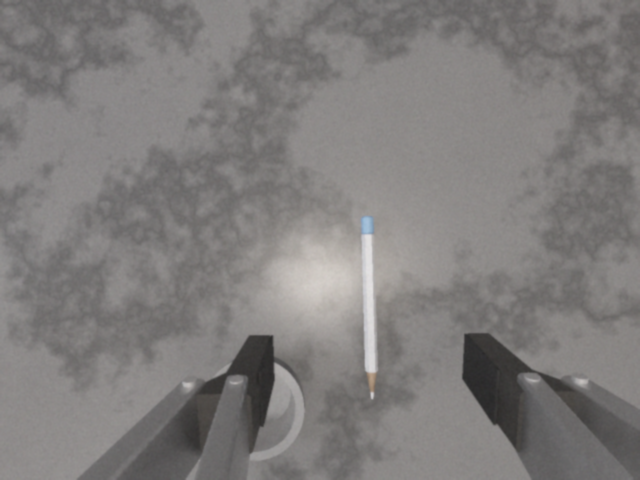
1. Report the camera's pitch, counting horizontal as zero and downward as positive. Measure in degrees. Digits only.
88
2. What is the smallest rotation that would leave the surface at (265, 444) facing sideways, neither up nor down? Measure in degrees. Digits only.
5
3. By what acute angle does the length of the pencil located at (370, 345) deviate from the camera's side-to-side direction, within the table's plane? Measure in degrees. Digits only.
89
